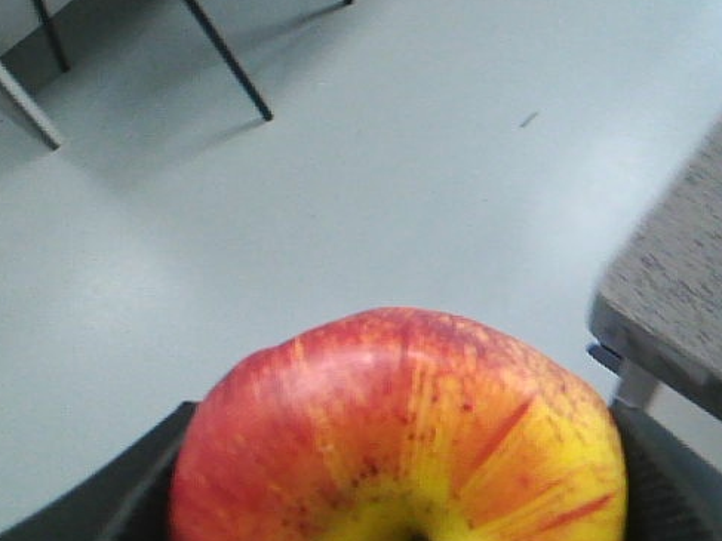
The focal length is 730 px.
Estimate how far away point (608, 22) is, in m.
1.487
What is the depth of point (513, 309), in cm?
121.0
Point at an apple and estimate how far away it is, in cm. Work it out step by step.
Location: (398, 483)
Edge pixels: (172, 480), (624, 480)
Apparent size = 624 - 172 = 452 px
Physical size ~ 5.9 cm
Depth = focal length * physical size / apparent size = 730 * 5.9 / 452 = 9.5 cm
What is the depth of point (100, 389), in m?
1.232
